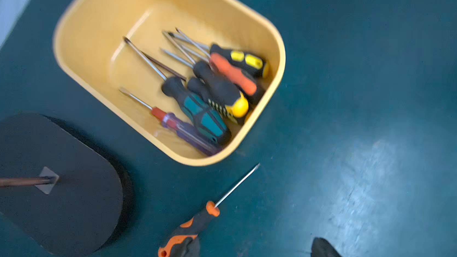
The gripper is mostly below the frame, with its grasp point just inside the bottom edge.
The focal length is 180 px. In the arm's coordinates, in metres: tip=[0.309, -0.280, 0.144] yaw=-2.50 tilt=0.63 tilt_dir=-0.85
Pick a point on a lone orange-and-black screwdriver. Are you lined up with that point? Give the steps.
Lone orange-and-black screwdriver: at (207, 213)
Going straight down, the gripper lands at: (262, 208)
Error right in the image ~ -0.065 m
Error up in the image ~ -0.003 m
Image right, in the arm's axes = (cos(yaw), sin(yaw)) = (cos(-2.50), sin(-2.50)) = (-0.801, -0.598)
Image up, in the arm's axes = (-sin(yaw), cos(yaw)) = (0.598, -0.801)
Move = error right * image right + error up * image up = -0.065 * (-0.801, -0.598) + (-0.003) * (0.598, -0.801) = (0.050, 0.041) m
Target = tip + move = (0.309, -0.280) + (0.050, 0.041) = (0.359, -0.239) m
Distance to move = sqrt(0.050**2 + 0.041**2) = 0.065 m
Lined up (within 0.02 m)? 0.065 >= 0.02, so no
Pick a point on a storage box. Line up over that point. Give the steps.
Storage box: at (90, 43)
Going straight down, the gripper lands at: (262, 208)
Error right in the image ~ -0.216 m
Error up in the image ~ 0.194 m
Image right, in the arm's axes = (cos(yaw), sin(yaw)) = (cos(-2.50), sin(-2.50)) = (-0.801, -0.598)
Image up, in the arm's axes = (-sin(yaw), cos(yaw)) = (0.598, -0.801)
Move = error right * image right + error up * image up = -0.216 * (-0.801, -0.598) + 0.194 * (0.598, -0.801) = (0.289, -0.026) m
Target = tip + move = (0.309, -0.280) + (0.289, -0.026) = (0.598, -0.306) m
Distance to move = sqrt(0.289**2 + (-0.026)**2) = 0.290 m
Lined up to begin with (within 0.02 m)? 0.290 >= 0.02, so no
